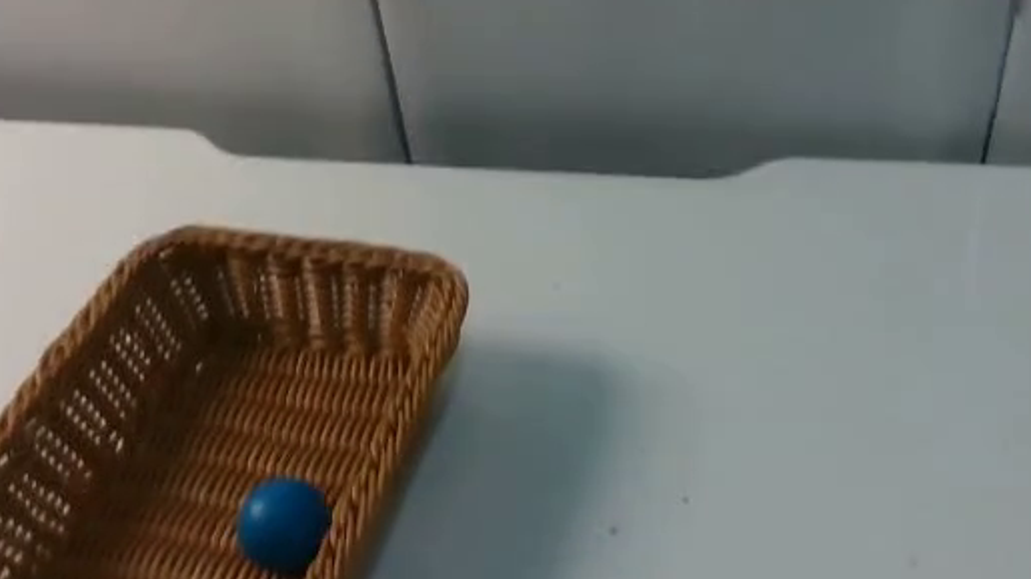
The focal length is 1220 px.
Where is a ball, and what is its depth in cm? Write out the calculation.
Pixel: (285, 525)
Edges: (260, 568), (303, 482)
Apparent size = sqrt((303 - 260)^2 + (568 - 482)^2) = 96 px
Real size ≈ 4.1 cm
Distance = focal length * real size / apparent size = 1220 * 4.1 / 96 = 52.1 cm
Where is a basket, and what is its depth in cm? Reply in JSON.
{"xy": [309, 249], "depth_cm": 62.8}
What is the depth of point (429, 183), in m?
0.786
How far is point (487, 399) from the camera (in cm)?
63.1
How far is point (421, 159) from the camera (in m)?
0.872
